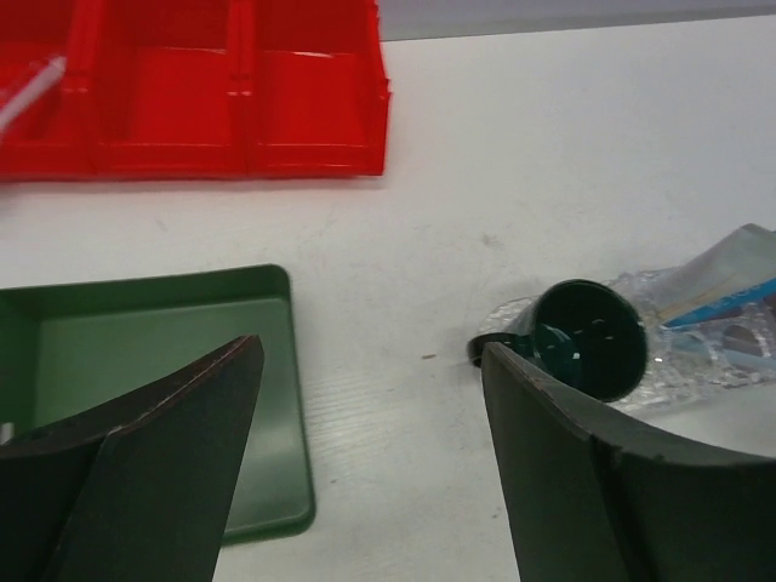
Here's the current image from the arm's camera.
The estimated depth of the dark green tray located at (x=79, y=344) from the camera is 36.2 cm.
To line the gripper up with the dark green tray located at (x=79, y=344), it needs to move 23.1 cm left.
